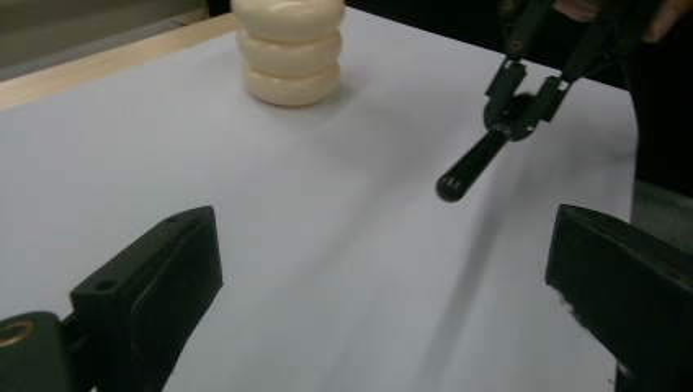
Query: From where this photo was taken, how far away is the holder at (288, 51)? Round it.
Result: 0.32 meters
Query: How far is the surface at (26, 280) from me, looking through this camera? Round it.
Result: 0.21 meters
Query: Depth-wise, how much farther is the surface at (476, 319) than the surface at (656, 296)? Round it.
Result: 0.15 meters
Query: Length of the straight line joining the surface at (43, 245) and the surface at (139, 28)? Round it.
Result: 1.56 meters
Query: How much distance lies between the surface at (407, 249) and the holder at (288, 51), point to point? Round it.
Result: 0.20 meters
Query: How much distance separates the camera from the surface at (407, 249)? Round it.
Result: 0.25 meters
Query: Tell me: the surface at (43, 245) or the surface at (139, 28), which is nearer the camera?
Result: the surface at (43, 245)
